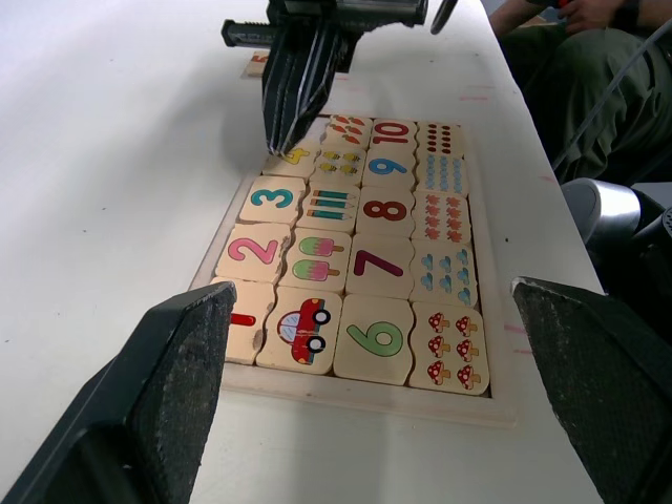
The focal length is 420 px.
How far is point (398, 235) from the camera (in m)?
0.20
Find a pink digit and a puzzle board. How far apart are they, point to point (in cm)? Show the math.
Pink digit: pixel (265, 254), depth ≈ 18.9 cm
Puzzle board: pixel (353, 336), depth ≈ 16.0 cm
Offset in the image plane ≈ 5.0 cm
Depth offset = 18.9 − 16.0 = 2.9 cm
Distance = √(offset in the image plane² + depth offset²) = √(5.0² + 2.9²) = 5.8 cm
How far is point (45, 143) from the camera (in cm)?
25.2
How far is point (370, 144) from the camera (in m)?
0.25
